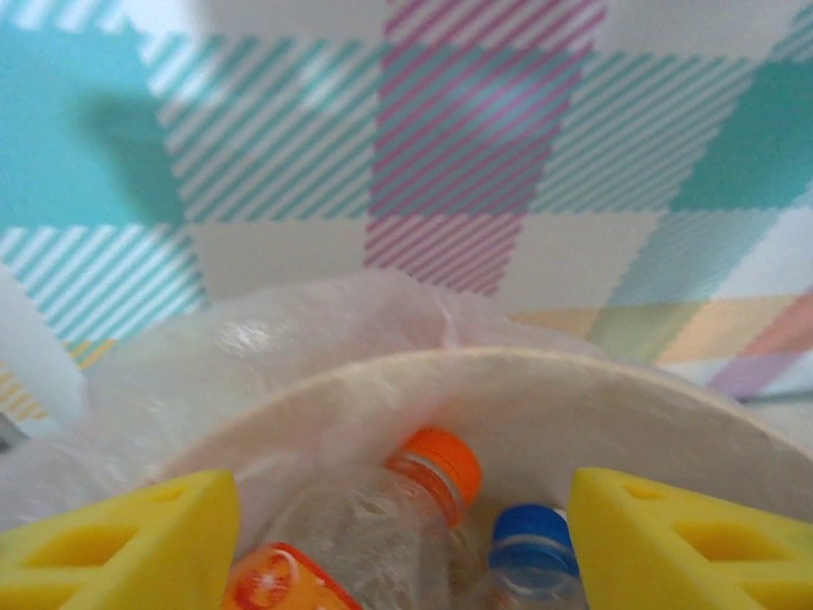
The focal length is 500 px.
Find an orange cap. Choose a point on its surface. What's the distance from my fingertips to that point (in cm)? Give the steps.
Where the fingertips would meet: pixel (403, 495), depth: about 9.3 cm
Orange cap: pixel (438, 445), depth: about 17.2 cm
Forward = object depth - fingertip depth = 17.2 - 9.3 = 7.9 cm
Right of the fingertips: about 1.3 cm
Down from the fingertips: about 1.3 cm
Straight-line distance = sqrt(forward^2 + right^2 + down^2) = sqrt(7.9^2 + 1.3^2 + 1.3^2) = 8.1 cm
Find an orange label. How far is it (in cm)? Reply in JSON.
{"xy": [302, 583], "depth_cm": 11.6}
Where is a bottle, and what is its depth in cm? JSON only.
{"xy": [531, 575], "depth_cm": 16.6}
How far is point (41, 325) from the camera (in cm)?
27.2
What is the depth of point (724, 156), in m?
0.262
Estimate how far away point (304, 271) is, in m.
0.276
